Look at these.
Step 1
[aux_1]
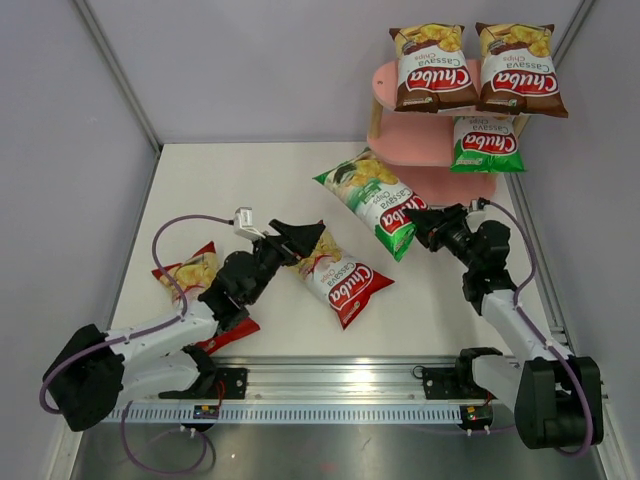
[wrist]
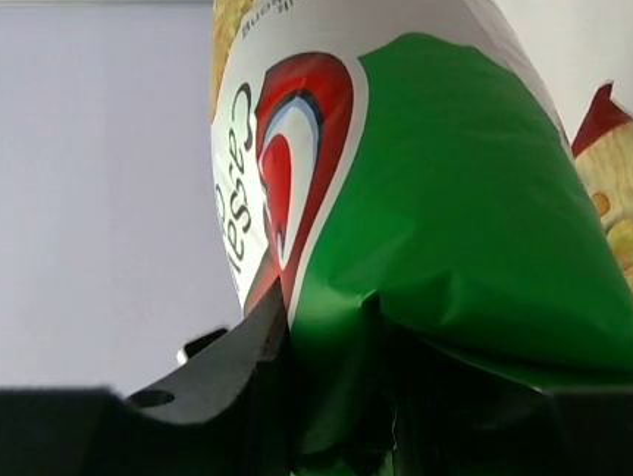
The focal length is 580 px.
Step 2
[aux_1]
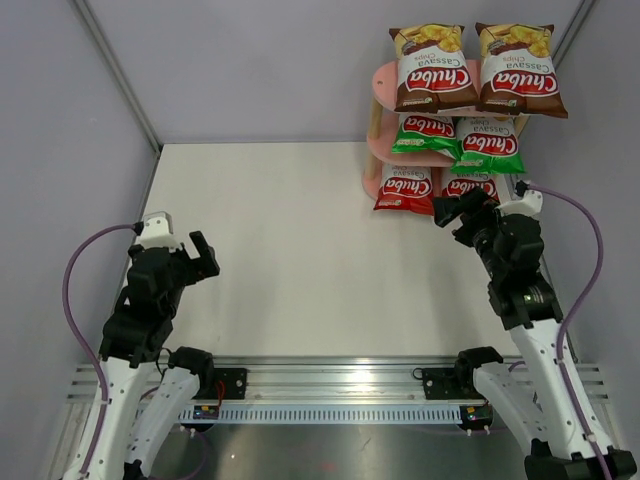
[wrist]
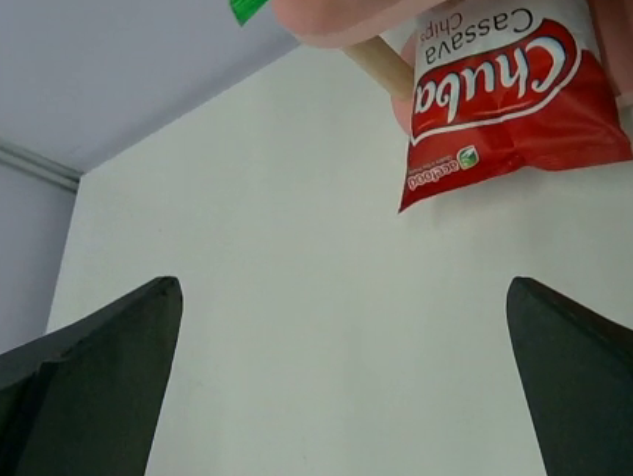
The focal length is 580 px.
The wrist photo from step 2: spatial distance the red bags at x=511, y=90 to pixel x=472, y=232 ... 5.1 inches
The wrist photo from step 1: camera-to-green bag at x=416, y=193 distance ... 4.0 inches
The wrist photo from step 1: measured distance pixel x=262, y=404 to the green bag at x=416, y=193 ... 1.8 inches
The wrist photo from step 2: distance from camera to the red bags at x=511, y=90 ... 15.1 inches
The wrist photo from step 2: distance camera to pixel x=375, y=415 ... 18.6 inches
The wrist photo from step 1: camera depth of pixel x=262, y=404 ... 3.1 inches
